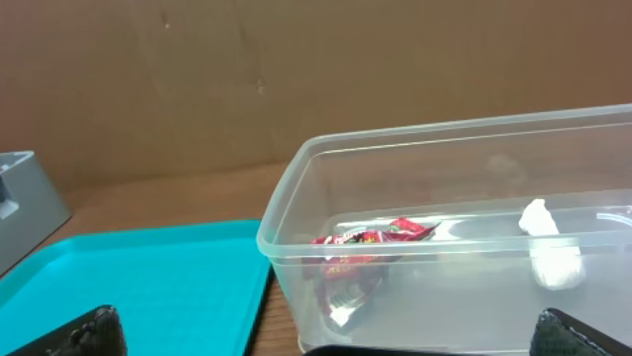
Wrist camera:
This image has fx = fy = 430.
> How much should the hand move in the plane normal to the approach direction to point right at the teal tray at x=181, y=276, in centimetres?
left: 14.7 centimetres, then down: 20.1 centimetres
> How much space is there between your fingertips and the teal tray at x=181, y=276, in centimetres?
37.1 centimetres
